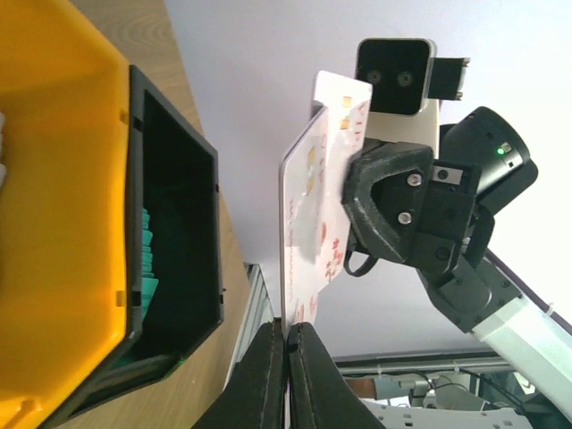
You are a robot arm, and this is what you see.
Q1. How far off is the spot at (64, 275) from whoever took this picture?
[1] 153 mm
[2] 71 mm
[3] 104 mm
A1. 1

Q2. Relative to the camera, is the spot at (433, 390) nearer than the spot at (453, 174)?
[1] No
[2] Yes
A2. 1

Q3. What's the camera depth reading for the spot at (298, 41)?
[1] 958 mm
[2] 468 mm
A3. 2

